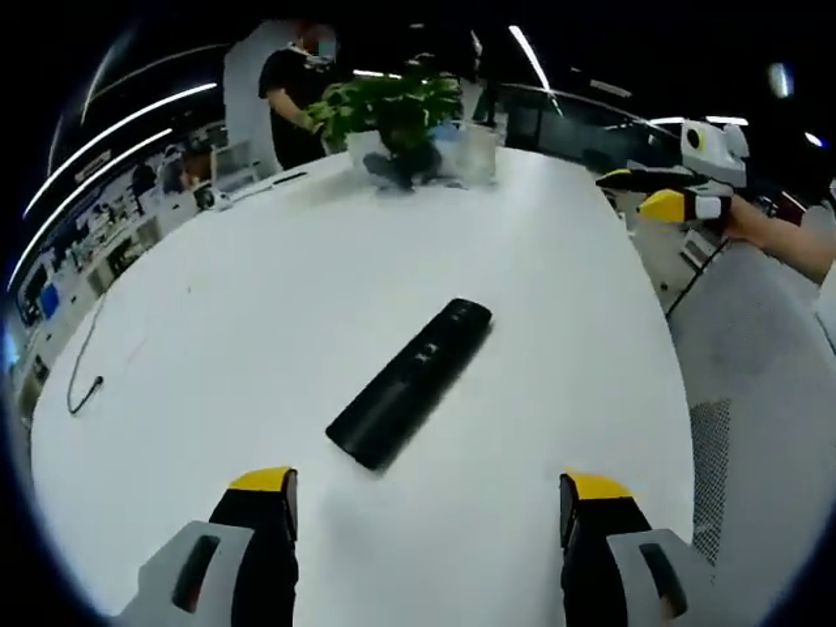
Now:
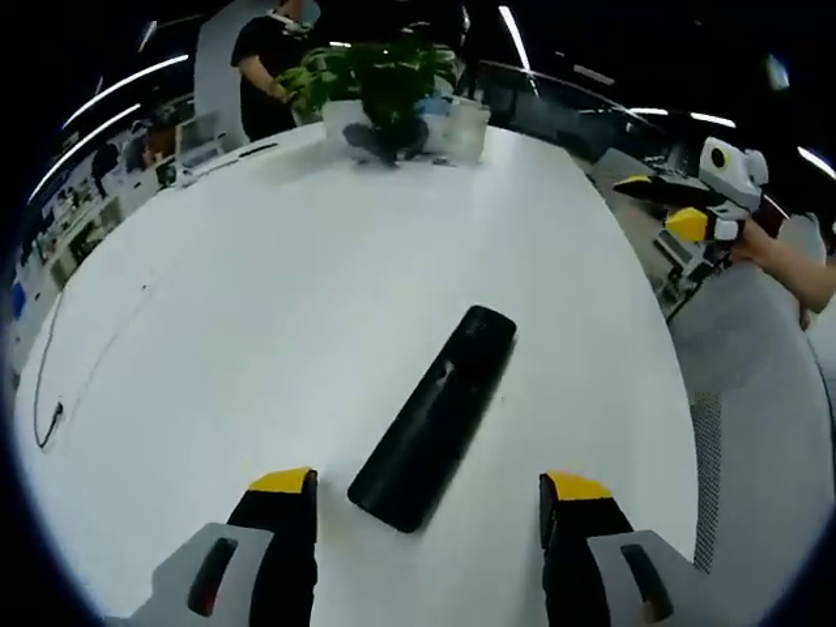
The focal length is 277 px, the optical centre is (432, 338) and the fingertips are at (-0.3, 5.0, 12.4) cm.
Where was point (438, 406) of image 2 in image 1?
[418, 376]
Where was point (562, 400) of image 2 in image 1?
[536, 378]
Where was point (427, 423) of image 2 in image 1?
[408, 387]
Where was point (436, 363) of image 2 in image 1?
[416, 341]
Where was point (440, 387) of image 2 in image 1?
[423, 361]
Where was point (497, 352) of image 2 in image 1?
[472, 335]
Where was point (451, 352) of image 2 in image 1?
[432, 333]
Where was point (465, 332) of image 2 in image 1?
[446, 319]
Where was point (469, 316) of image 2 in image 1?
[451, 306]
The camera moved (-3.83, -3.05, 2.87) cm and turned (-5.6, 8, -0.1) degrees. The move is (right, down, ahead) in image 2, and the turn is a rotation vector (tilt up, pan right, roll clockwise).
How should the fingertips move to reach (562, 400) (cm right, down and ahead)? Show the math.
Same point in image 1: (536, 378)
Lens distortion: too large to triangulate
Estimated depth ~ 16.8 cm
Right of the camera ~ 8.7 cm
Down from the camera ~ 4.2 cm
From the fingertips = (right, down, depth) - fingertips = (8.7, 4.2, 16.8) - (-0.3, 5.0, 12.4) = (9.0, -0.8, 4.4) cm
Between the fingers? no
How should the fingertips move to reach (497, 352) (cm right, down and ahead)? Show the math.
Same point in image 1: (472, 335)
Lens distortion: small
Corrected for the turn = (472, 335) rotated by (5.6, -8, 0.1) degrees = (433, 308)
Shift in x = 433 - 497 = -64 px
Pixels from centre = 433 - 432 = 1 px
Depth = (focal length * move right - pixels from centre * move ahead) / shift = (277 * (-3.83) - 1 * 2.87) / (-64) = (-1060.91 - 2.87) / (-64) = -1063.78 / (-64) = 16.6 cm
Right of the camera = (x - centre x) * depth / focal length = (497 - 432) * 16.6 / 277 = 3.9 cm
Down from the camera = (y - centre y) * depth / focal length = (352 - 338) * 16.6 / 277 = 0.8 cm
From the fingertips = (right, down, depth) - fingertips = (3.9, 0.8, 16.6) - (-0.3, 5.0, 12.4) = (4.2, -4.2, 4.2) cm
Between the fingers? no
